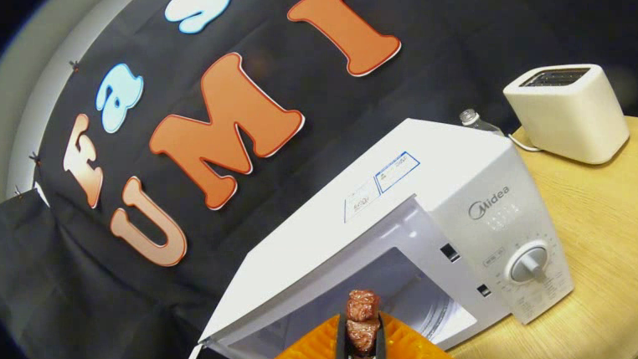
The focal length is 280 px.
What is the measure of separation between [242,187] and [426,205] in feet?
1.862

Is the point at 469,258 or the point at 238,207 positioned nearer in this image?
the point at 469,258

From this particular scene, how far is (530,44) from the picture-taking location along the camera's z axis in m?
0.489

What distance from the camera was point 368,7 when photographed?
0.535 meters

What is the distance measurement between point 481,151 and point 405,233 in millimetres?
92

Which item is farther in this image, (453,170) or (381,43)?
(381,43)

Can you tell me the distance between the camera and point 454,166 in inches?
7.01

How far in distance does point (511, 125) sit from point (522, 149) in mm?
141

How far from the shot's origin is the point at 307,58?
58.3 cm

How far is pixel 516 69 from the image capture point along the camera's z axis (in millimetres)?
525

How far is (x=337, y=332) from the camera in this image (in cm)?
10.8

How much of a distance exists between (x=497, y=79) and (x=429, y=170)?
0.589m

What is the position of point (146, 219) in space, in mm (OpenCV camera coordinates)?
(-512, 120, 659)

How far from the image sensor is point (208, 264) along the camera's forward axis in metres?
0.672

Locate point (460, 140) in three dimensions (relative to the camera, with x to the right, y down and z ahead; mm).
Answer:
(123, -41, 208)

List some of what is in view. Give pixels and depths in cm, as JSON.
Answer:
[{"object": "meat", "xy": [361, 325], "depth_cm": 11.3}, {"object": "microwave", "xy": [481, 182], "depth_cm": 15.1}]

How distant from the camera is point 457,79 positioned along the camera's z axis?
563 mm
